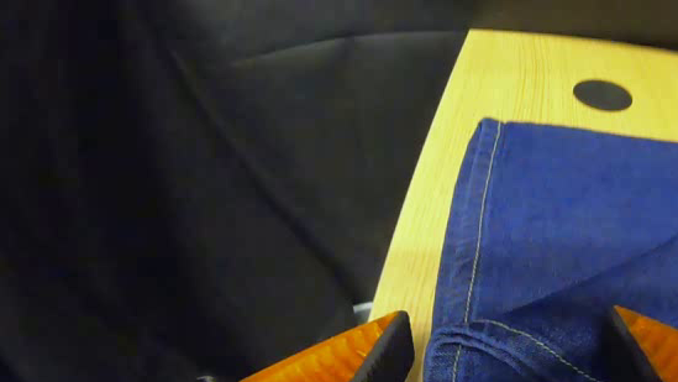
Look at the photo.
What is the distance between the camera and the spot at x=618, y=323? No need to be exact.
Seen from the camera, the spot at x=618, y=323 lies at a depth of 4 inches.
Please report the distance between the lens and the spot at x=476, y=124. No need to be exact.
From the viewpoint of this photo, the spot at x=476, y=124 is 11 inches away.
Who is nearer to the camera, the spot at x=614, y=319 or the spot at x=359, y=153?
Weighing the spot at x=614, y=319 against the spot at x=359, y=153 for camera distance, the nearer is the spot at x=614, y=319.
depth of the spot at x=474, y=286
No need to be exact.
The depth at the spot at x=474, y=286 is 7 inches.
